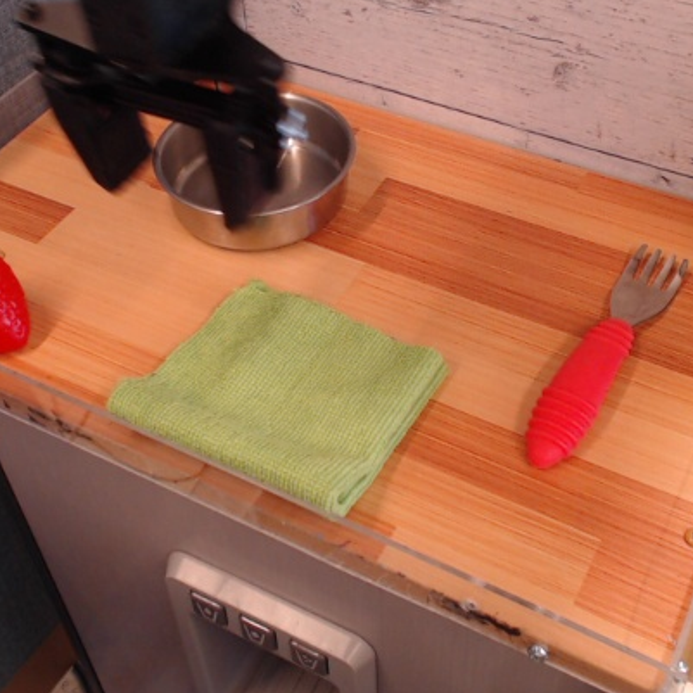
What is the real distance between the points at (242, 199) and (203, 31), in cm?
5.6
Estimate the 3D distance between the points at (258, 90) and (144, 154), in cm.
8.4
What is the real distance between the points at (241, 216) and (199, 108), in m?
0.04
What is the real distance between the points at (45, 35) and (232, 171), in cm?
7.8
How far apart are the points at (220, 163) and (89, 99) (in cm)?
5.5
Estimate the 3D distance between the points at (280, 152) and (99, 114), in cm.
6.6
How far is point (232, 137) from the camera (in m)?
0.33
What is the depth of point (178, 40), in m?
0.33
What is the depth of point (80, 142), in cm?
37.1
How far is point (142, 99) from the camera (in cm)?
35.3
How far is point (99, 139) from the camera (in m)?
0.37
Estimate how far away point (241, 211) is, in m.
0.36
